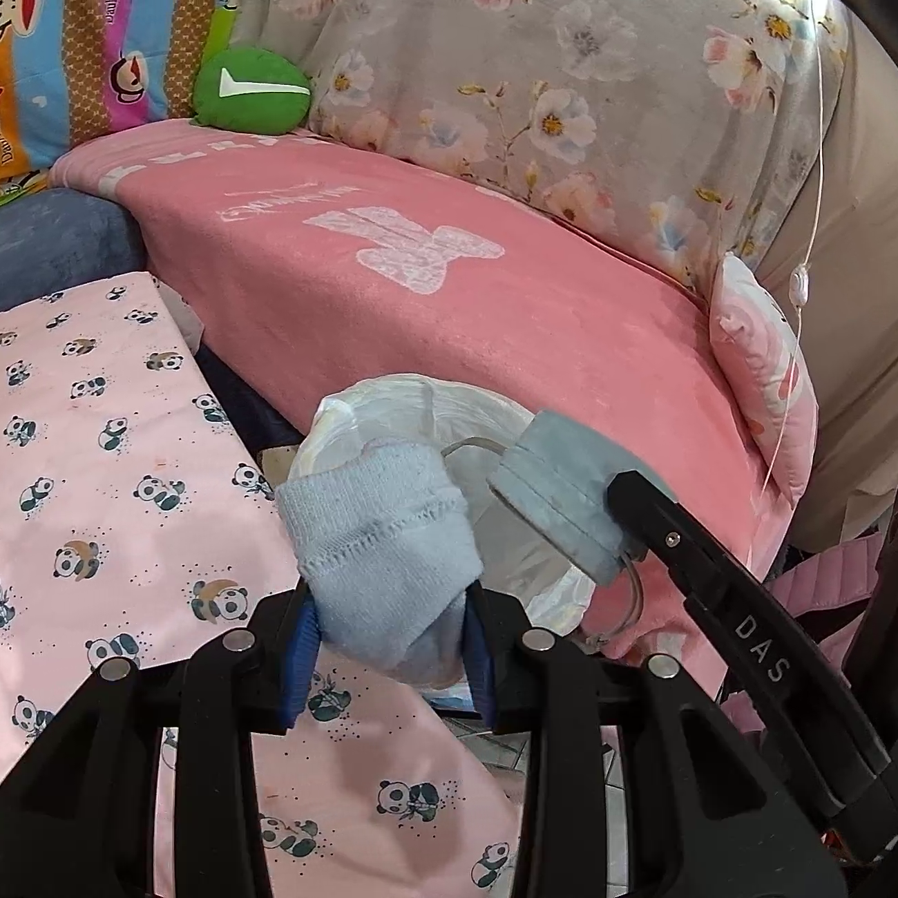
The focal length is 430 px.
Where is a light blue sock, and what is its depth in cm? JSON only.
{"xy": [379, 528], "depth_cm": 9.5}
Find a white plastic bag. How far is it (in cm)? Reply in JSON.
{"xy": [406, 407], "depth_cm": 38.7}
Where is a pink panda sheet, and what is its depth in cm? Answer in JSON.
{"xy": [49, 500], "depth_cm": 23.0}
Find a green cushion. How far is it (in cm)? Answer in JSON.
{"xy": [268, 98], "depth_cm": 85.6}
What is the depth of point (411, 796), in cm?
17.5
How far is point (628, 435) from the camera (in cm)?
38.1
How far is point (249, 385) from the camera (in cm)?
60.7
